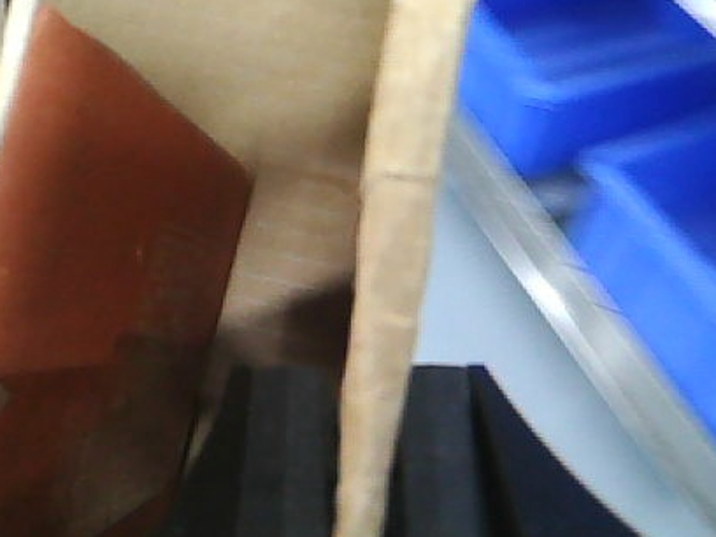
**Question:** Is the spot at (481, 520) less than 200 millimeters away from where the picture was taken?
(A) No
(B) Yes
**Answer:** (B) Yes

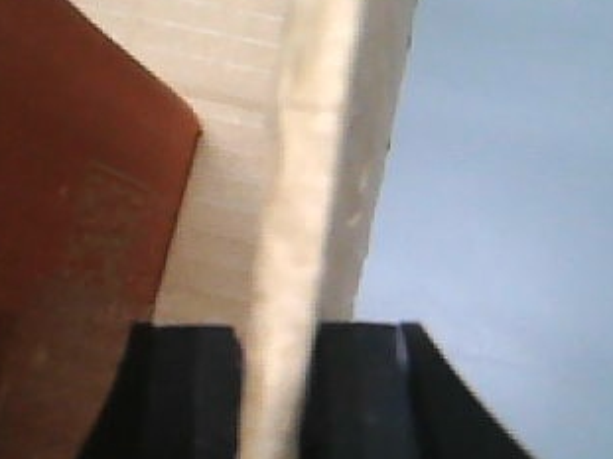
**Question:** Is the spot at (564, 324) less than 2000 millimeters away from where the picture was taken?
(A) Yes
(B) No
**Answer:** (A) Yes

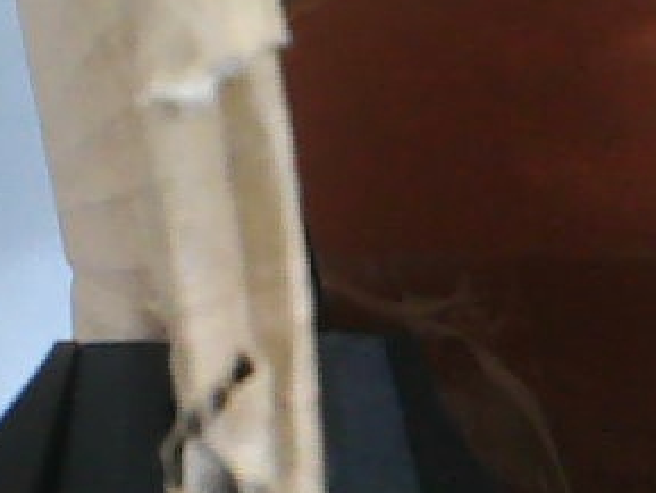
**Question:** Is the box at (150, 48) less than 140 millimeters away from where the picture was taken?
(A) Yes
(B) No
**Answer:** (A) Yes

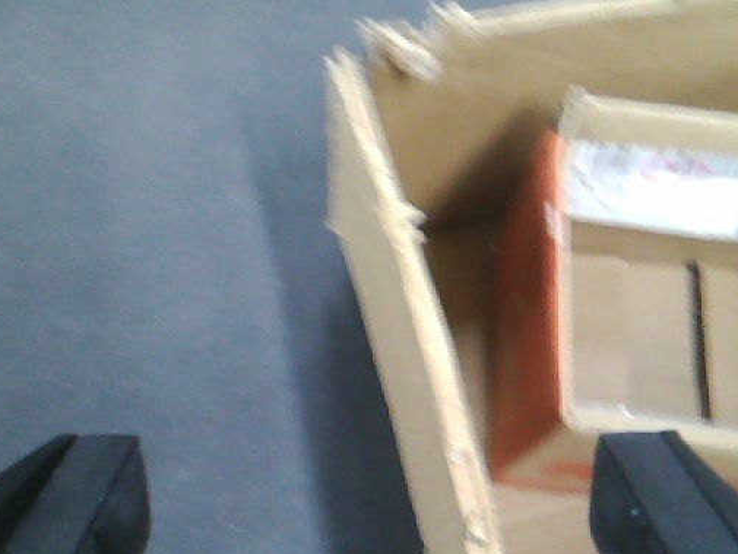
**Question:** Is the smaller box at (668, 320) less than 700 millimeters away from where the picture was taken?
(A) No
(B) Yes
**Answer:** (B) Yes

